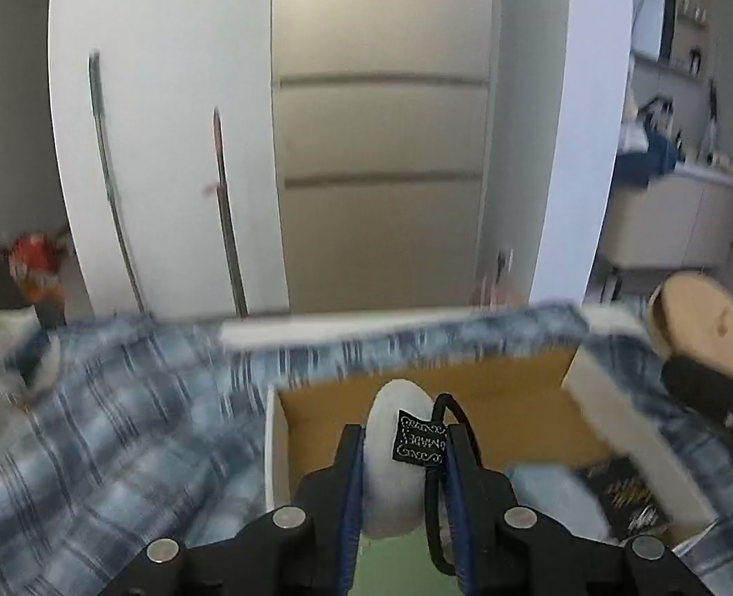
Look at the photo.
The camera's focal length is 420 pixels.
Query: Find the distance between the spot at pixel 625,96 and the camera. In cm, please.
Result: Approximately 102 centimeters.
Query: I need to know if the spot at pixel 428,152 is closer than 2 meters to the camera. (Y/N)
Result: Y.
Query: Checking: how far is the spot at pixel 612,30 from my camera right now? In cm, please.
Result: Approximately 91 centimeters.
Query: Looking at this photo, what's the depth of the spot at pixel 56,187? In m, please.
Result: Approximately 2.60 meters.
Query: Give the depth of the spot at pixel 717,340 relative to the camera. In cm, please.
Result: Approximately 12 centimeters.
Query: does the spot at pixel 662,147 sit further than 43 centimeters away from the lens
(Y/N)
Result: Y.
